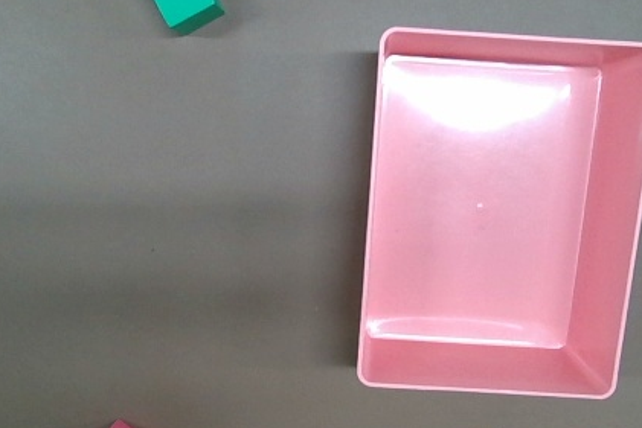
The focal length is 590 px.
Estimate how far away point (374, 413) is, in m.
0.660
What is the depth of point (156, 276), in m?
0.635
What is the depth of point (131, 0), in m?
0.582
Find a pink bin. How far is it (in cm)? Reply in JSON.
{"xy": [514, 139], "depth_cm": 59.9}
